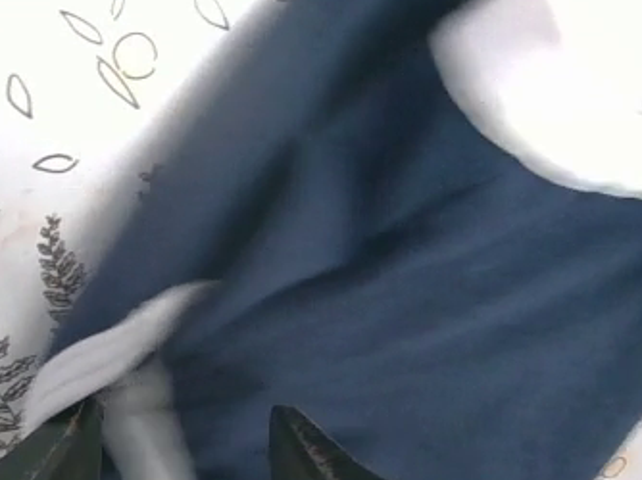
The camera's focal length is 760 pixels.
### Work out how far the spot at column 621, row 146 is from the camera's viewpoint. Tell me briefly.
6.9 inches from the camera.

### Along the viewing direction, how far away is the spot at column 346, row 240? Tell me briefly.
The spot at column 346, row 240 sits about 5.8 inches away.

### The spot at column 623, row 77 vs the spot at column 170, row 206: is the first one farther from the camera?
Yep

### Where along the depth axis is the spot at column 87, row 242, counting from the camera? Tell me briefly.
Maybe 5.1 inches.

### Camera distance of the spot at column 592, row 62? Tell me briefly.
Somewhere near 6.5 inches.

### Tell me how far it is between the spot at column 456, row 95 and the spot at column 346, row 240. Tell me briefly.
1.3 inches

